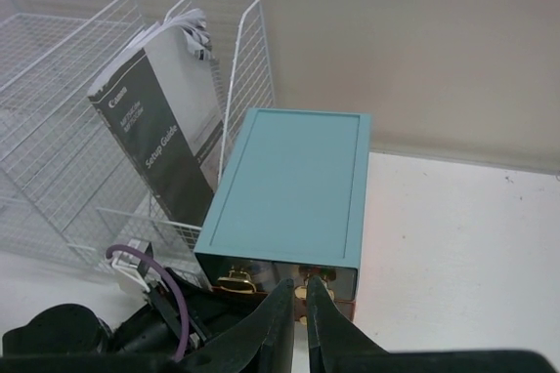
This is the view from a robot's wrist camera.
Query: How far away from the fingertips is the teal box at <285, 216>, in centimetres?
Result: 25.5 cm
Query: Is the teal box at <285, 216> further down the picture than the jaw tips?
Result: no
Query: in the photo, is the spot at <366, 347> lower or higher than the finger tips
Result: lower
